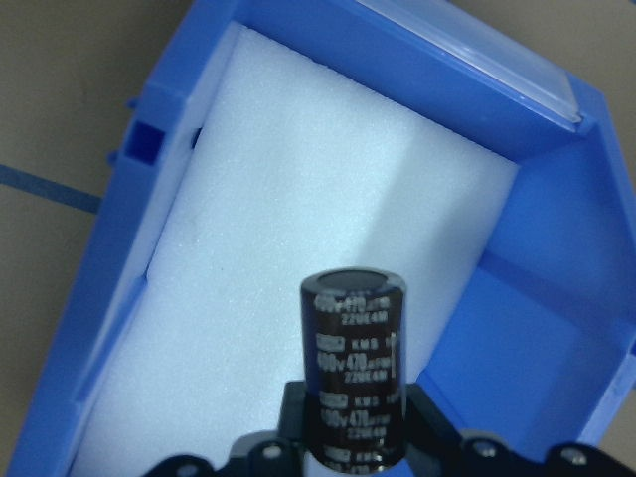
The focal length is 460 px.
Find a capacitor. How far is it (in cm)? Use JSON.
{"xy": [352, 305], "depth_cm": 12.8}
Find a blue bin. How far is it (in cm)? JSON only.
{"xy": [533, 365], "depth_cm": 23.8}
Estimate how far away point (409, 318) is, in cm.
30.2
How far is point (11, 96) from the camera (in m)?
0.242
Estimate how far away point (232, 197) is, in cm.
26.2
